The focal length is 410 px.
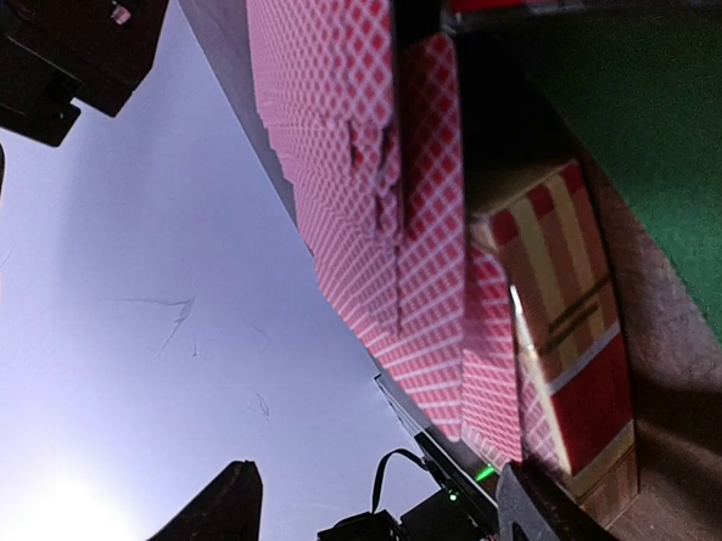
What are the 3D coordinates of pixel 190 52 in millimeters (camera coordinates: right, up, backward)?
(-180, 227, -367)

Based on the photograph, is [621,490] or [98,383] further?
[98,383]

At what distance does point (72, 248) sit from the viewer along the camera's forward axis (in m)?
0.376

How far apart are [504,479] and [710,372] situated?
5.1 cm

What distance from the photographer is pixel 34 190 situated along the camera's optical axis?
350 mm

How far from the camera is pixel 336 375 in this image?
1.668 ft

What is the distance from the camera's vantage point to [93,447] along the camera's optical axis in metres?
0.418

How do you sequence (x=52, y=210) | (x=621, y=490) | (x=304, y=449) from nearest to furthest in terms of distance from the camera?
1. (x=621, y=490)
2. (x=52, y=210)
3. (x=304, y=449)

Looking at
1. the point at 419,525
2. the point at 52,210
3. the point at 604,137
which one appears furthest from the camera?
the point at 52,210

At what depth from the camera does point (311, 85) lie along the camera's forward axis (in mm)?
73

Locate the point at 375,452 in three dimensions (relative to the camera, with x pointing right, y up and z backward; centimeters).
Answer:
(2.0, -26.2, -55.4)

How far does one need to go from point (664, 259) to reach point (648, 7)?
0.120 feet

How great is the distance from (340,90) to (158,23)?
0.068 m

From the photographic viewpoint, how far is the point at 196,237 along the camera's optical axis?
0.419 metres

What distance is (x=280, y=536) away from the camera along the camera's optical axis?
1.743ft

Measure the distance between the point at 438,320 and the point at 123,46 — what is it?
0.098 m

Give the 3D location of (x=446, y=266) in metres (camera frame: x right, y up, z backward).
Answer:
(0.013, 0.001, -0.062)

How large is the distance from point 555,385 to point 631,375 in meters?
0.022

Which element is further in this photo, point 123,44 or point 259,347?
point 259,347

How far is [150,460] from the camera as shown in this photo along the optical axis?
0.446 meters

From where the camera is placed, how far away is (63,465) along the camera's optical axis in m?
0.408

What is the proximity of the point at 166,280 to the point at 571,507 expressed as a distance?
0.438 meters
